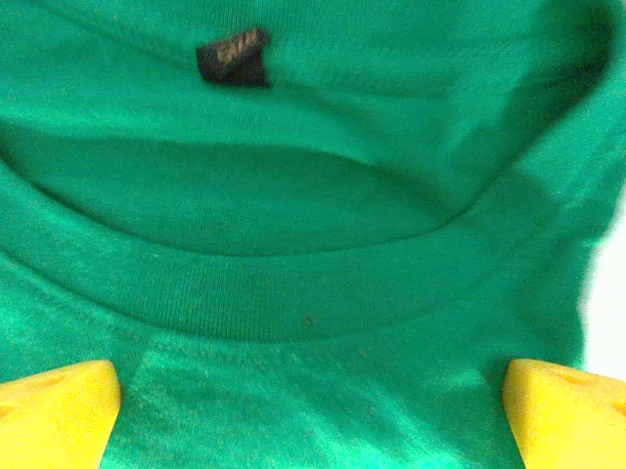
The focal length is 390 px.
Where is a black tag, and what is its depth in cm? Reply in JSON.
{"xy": [231, 61], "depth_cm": 9.4}
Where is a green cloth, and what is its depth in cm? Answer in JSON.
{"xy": [311, 263], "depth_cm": 9.6}
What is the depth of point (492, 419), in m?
0.090
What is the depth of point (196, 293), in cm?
9.1
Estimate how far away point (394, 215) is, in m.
0.099
